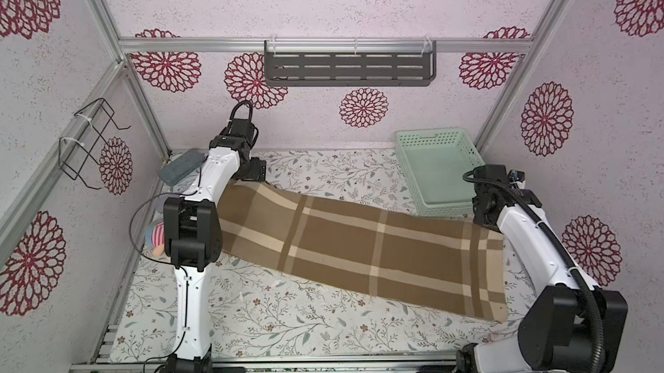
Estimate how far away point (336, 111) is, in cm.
115.9
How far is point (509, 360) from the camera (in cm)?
55.7
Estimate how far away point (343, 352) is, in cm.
80.3
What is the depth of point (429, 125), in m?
1.20
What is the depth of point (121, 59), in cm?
95.6
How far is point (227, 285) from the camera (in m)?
0.91
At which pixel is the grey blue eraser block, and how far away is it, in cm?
(178, 169), 114.7 cm
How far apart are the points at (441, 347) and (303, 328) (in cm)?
34.4
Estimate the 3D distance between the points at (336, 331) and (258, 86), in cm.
76.8
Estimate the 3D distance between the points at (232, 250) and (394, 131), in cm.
71.6
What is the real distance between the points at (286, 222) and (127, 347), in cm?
51.1
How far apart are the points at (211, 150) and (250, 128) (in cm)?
16.0
